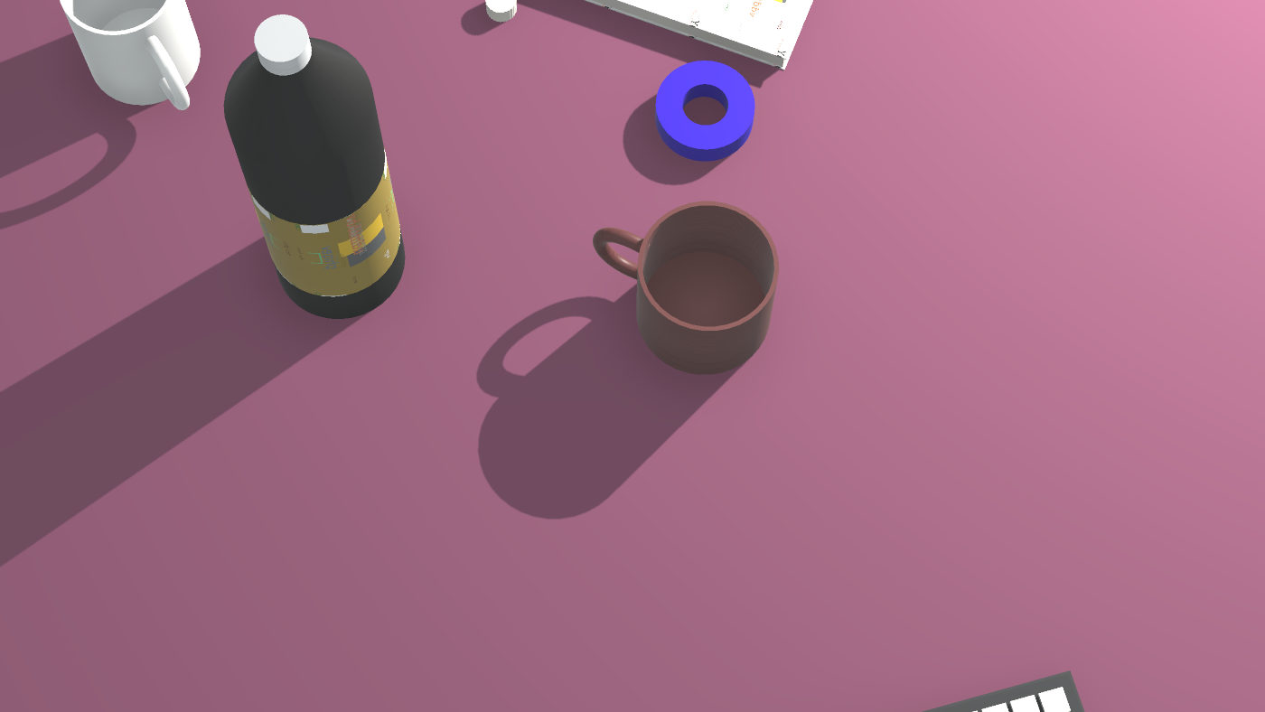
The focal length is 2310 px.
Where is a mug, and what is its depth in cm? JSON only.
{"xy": [699, 285], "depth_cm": 157.1}
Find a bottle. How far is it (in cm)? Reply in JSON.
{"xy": [316, 170], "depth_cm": 135.0}
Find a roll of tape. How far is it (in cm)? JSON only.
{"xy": [710, 86], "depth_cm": 161.1}
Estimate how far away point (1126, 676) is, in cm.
148.1
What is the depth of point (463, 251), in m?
1.582
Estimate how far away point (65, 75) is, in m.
1.627
